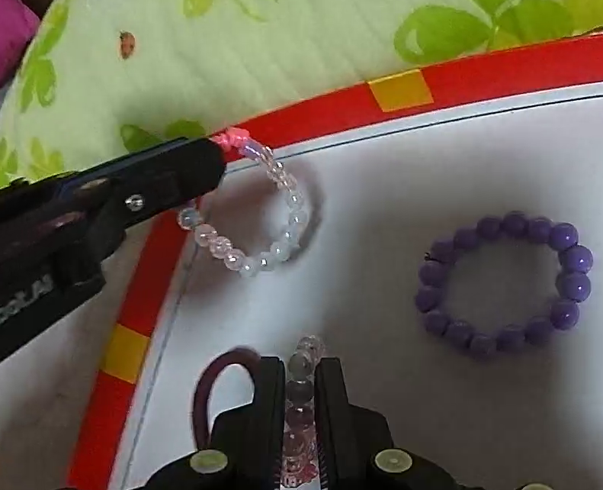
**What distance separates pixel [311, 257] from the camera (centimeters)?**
Approx. 19.9 cm.

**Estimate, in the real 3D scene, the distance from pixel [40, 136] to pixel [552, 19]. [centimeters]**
Approx. 37.6 cm.

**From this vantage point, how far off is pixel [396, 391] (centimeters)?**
Approx. 14.9 cm.

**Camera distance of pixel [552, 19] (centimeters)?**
Approx. 17.5 cm.

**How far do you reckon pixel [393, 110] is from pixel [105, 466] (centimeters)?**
Approx. 21.5 cm.

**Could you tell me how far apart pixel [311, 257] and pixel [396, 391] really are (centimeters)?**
Approx. 7.2 cm.

